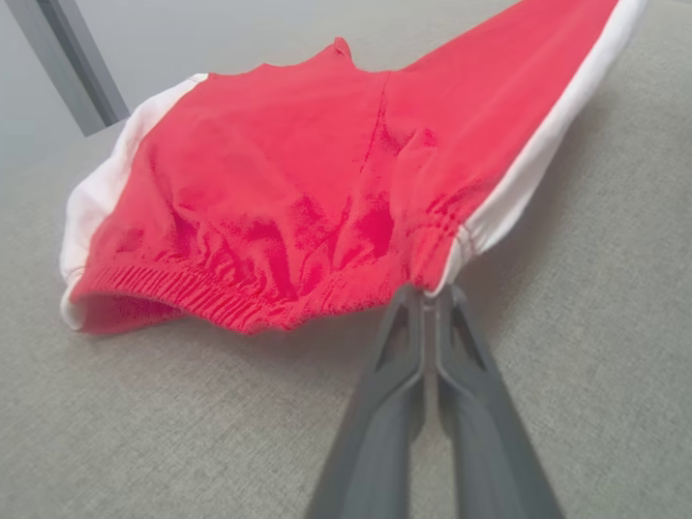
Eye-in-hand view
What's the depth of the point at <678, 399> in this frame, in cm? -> about 17.1 cm
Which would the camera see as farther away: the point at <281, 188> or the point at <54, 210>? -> the point at <54, 210>
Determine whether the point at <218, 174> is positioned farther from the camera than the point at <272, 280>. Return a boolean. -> true
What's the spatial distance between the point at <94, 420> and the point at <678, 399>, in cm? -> about 23.2 cm
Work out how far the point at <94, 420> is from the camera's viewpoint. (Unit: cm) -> about 20.0 cm
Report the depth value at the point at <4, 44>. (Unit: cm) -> about 58.8 cm
